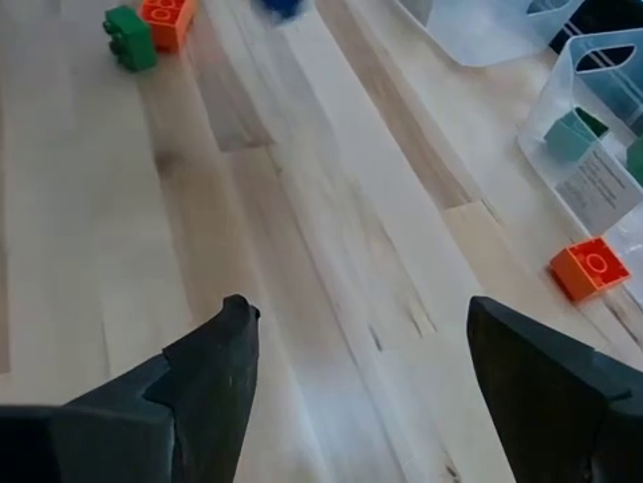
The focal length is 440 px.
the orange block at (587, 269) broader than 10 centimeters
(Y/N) N.
